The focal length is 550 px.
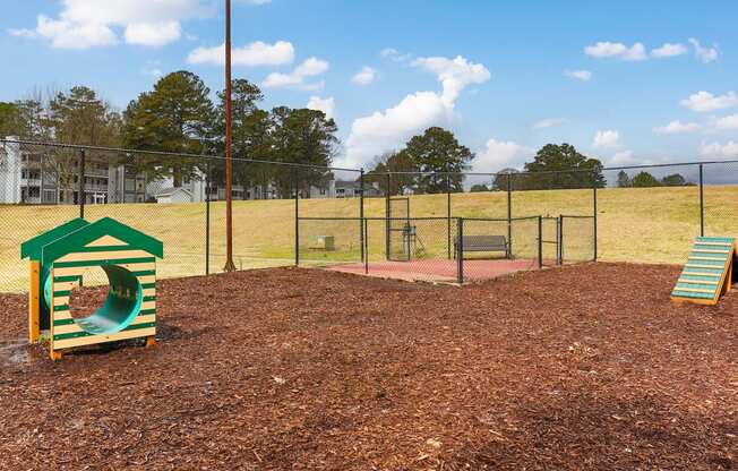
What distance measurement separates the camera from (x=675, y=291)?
879 cm

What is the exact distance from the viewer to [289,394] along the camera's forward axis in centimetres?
413

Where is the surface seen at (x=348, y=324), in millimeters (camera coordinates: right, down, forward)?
(-260, 1103, 6773)

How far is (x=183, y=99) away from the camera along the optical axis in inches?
2539

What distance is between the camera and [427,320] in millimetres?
6996

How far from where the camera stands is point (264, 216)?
3097cm

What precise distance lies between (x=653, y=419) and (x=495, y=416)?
3.48 feet

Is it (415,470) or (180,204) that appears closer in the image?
(415,470)

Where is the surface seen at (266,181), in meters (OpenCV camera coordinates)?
(-5.06, -2.65, 26.94)

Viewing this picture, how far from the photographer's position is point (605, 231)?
2327cm

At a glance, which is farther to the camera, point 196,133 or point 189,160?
point 196,133

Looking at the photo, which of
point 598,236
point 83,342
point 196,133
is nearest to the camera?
point 83,342

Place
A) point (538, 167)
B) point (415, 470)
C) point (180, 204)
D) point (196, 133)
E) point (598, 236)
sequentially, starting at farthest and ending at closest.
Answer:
point (538, 167), point (196, 133), point (180, 204), point (598, 236), point (415, 470)

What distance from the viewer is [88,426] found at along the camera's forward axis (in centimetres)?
353

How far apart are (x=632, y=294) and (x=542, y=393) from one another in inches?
240

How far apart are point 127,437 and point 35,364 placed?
2306 mm

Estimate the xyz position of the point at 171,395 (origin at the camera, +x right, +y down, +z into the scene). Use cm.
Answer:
(-149, 121, 411)

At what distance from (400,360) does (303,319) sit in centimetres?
227

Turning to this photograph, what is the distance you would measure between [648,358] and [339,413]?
3.27 metres

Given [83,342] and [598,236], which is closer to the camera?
[83,342]

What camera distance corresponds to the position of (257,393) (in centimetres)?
416

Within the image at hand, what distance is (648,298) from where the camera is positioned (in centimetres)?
902

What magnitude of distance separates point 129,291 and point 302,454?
12.0ft
